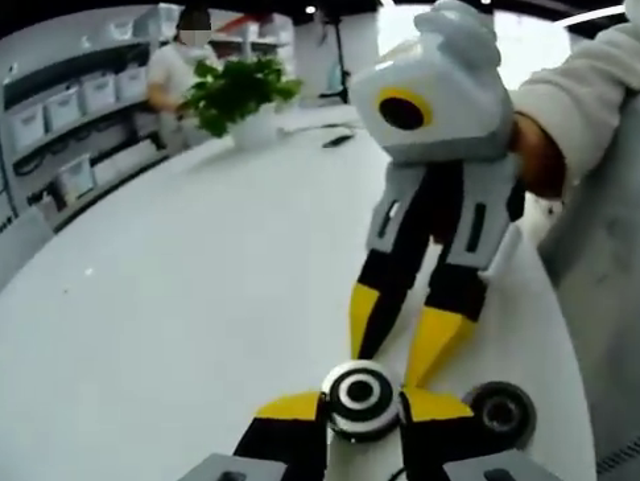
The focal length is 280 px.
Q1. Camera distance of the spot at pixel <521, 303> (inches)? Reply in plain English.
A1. From the lens, the spot at pixel <521, 303> is about 6.4 inches away.

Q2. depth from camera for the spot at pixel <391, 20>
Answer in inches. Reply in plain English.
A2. The spot at pixel <391, 20> appears at a camera distance of 134.9 inches.

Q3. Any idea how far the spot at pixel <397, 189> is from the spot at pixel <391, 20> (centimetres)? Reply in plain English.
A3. The distance from the spot at pixel <397, 189> to the spot at pixel <391, 20> is 492.4 centimetres.

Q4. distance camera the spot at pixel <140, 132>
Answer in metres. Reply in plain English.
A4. The range from the camera to the spot at pixel <140, 132> is 2.141 metres.

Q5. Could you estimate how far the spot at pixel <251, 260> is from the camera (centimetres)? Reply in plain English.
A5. The spot at pixel <251, 260> sits 27.0 centimetres from the camera.

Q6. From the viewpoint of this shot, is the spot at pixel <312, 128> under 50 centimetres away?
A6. No

